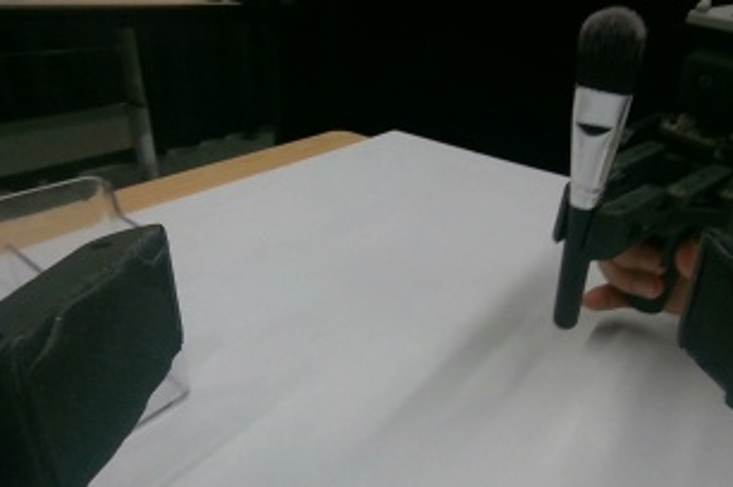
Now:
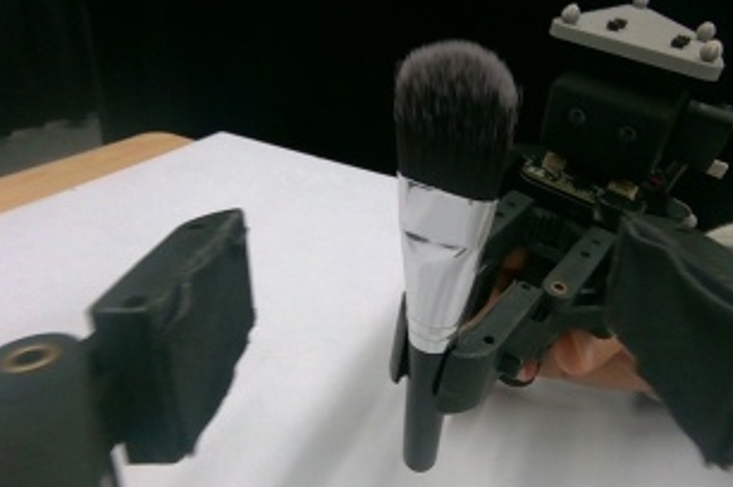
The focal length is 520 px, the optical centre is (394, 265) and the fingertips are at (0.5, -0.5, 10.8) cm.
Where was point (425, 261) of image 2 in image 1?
[588, 141]
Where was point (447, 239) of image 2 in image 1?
[602, 123]
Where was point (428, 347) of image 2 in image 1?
[582, 204]
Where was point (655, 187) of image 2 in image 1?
out of view
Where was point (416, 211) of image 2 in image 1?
[585, 108]
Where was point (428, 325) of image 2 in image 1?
[584, 187]
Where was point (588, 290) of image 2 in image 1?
[704, 200]
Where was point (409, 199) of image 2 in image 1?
[581, 102]
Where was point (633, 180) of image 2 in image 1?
out of view
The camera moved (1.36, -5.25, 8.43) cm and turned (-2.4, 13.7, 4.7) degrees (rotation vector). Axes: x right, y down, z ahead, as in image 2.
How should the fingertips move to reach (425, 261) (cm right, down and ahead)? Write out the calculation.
Match in image 1: (588, 141)
Lens distortion: small
Corrected for the turn = (588, 141) rotated by (2.4, -13.7, -4.7) degrees = (446, 115)
Disparity in y = 115 - 261 = -146 px
Pixels from centre = 115 - 265 = -150 px
Depth = (focal length * move down - pixels from centre * move ahead) / disparity = (520 * (-5.25) - (-150) * 8.43) / (-146) = (-2730 - (-1264.5)) / (-146) = -1465.5 / (-146) = 10.0 cm
Right of the camera = (x - centre x) * depth / focal length = (425 - 394) * 10.0 / 520 = 0.6 cm
Down from the camera = (y - centre y) * depth / focal length = (261 - 265) * 10.0 / 520 = -0.1 cm
Offset = (right, down, depth) - fingertips = (0.6, -0.1, 10.0) - (0.5, -0.5, 10.8) = (0.1, 0.4, -0.8) cm
Between the fingers? yes
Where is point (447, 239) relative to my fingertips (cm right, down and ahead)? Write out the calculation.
Match in image 1: (602, 123)
Lens distortion: small
Corrected for the turn = (602, 123) rotated by (2.4, -13.7, -4.7) degrees = (457, 98)
Disparity in y = 98 - 239 = -141 px
Pixels from centre = 98 - 265 = -167 px
Depth = (focal length * move down - pixels from centre * move ahead) / disparity = (520 * (-5.25) - (-167) * 8.43) / (-141) = (-2730 - (-1407.81)) / (-141) = -1322.19 / (-141) = 9.4 cm
Right of the camera = (x - centre x) * depth / focal length = (447 - 394) * 9.4 / 520 = 1.0 cm
Down from the camera = (y - centre y) * depth / focal length = (239 - 265) * 9.4 / 520 = -0.5 cm
Offset = (right, down, depth) - fingertips = (1.0, -0.5, 9.4) - (0.5, -0.5, 10.8) = (0.5, 0.0, -1.4) cm
Between the fingers? yes
